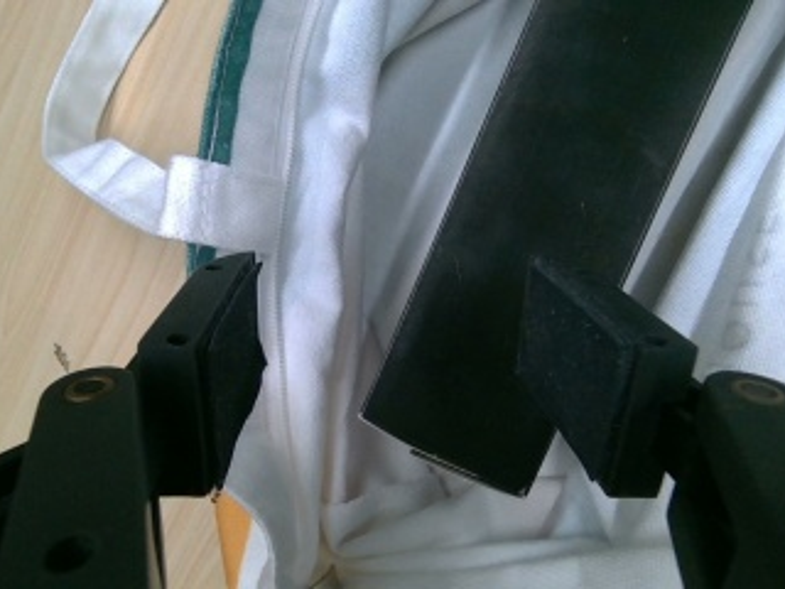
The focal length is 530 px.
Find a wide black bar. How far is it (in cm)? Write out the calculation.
Position in the image: (614, 67)
Edges: (465, 173), (634, 250)
Apparent size = √((634 - 465)² + (250 - 173)²) = 186 px
True size ≈ 4.7 cm
Depth = focal length × true size / apparent size = 530 × 4.7 / 186 = 13.4 cm
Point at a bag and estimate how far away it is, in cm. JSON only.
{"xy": [342, 128], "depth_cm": 17.3}
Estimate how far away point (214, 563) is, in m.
0.23
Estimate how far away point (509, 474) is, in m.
0.14
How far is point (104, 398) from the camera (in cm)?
7.1
